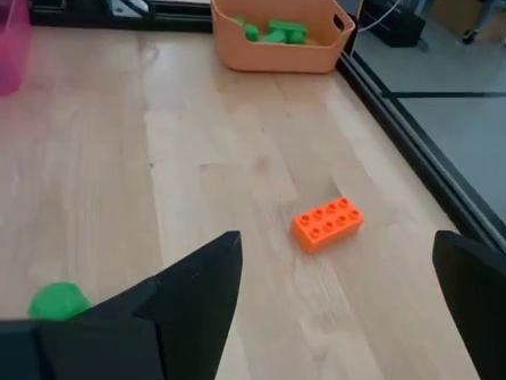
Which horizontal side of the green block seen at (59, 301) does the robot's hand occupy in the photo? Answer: Right
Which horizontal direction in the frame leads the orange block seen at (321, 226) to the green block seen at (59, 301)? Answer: Left
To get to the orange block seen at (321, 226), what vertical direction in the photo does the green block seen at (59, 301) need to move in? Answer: Up
